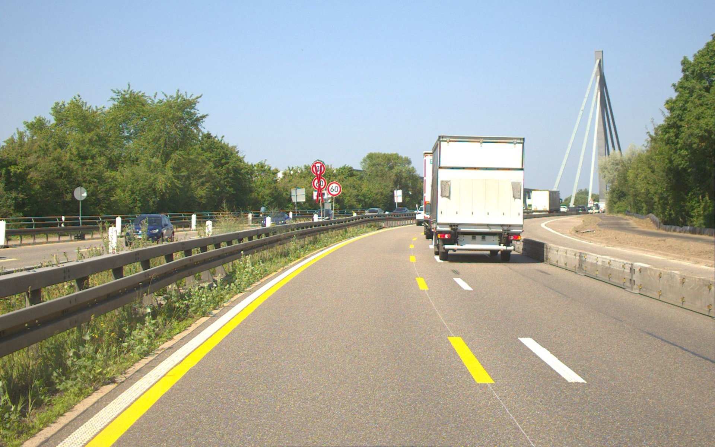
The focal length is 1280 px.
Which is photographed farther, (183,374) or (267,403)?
(183,374)

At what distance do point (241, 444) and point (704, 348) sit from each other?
7.32 m

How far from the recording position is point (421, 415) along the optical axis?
30.3ft

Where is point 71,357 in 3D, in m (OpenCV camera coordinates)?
(-2.27, 1.09, 10.20)

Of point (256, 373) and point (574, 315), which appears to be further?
point (574, 315)

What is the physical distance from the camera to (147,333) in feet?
40.8

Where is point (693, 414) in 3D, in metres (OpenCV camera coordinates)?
(2.51, 1.43, 9.44)

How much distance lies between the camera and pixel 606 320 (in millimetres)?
17048

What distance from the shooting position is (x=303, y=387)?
10562 mm

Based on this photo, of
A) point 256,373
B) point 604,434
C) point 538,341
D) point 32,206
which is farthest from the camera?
point 32,206

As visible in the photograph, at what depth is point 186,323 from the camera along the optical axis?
15.2 meters

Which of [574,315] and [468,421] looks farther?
[574,315]

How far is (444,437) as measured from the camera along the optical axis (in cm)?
837

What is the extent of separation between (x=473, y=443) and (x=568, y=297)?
13.1 metres

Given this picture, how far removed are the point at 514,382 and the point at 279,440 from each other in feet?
10.7

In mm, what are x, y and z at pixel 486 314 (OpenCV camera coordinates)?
(1837, 1325, 17831)

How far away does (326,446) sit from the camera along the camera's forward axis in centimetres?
799

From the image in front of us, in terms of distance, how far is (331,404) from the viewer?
9.78 meters

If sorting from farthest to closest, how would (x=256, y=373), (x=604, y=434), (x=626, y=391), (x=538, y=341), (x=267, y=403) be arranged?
(x=538, y=341), (x=256, y=373), (x=626, y=391), (x=267, y=403), (x=604, y=434)

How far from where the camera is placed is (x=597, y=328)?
15876mm

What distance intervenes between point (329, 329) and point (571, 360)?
3778 mm

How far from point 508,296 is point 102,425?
12989 millimetres

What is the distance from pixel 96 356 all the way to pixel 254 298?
922 cm
